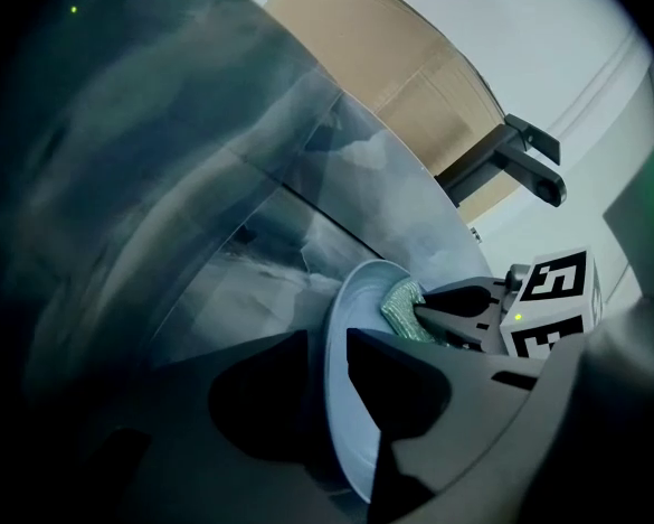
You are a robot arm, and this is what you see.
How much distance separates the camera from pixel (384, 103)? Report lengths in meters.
~0.197 m
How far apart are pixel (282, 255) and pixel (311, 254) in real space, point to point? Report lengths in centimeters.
~3.4 cm
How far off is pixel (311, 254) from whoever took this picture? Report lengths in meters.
~0.168 m
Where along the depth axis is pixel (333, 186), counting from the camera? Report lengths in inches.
~7.4 in
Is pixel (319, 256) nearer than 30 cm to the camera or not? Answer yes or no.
yes
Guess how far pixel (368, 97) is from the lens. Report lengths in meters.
~0.195 m
